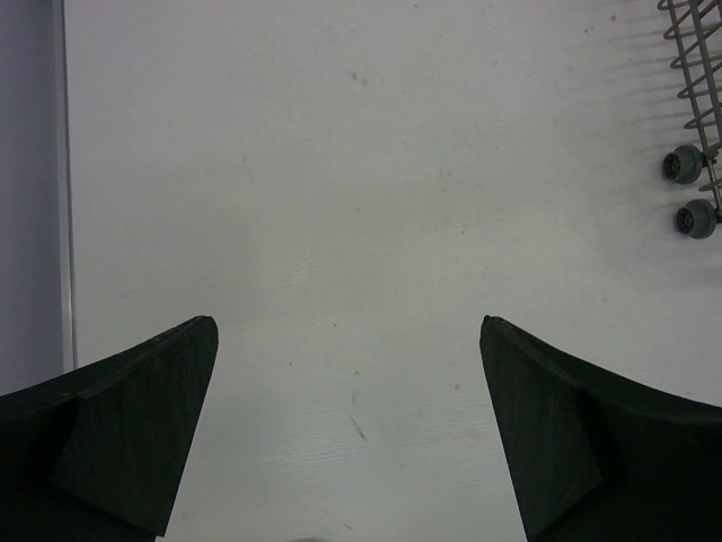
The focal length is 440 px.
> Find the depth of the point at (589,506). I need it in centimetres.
Roughly 7.9 centimetres.
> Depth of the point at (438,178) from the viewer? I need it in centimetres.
Roughly 41.9 centimetres.
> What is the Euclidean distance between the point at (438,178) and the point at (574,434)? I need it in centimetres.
Roughly 35.9 centimetres.
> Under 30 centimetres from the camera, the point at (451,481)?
No.
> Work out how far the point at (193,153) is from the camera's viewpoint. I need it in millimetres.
Roughly 433 millimetres.
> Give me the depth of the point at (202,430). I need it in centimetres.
Roughly 40.1 centimetres.
